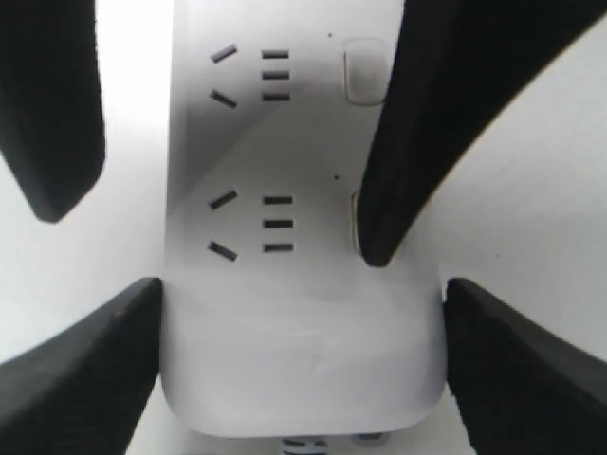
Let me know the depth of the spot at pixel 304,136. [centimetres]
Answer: 12.5 centimeters.
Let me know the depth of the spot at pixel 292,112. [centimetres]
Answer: 12.7 centimeters.
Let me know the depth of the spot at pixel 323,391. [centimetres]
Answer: 11.0 centimeters.
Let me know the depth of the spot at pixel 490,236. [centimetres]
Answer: 14.8 centimeters.
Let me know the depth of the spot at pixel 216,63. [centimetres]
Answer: 12.9 centimeters.
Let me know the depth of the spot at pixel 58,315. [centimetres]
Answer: 13.9 centimeters.
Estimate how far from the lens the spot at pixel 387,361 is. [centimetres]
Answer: 11.2 centimeters.
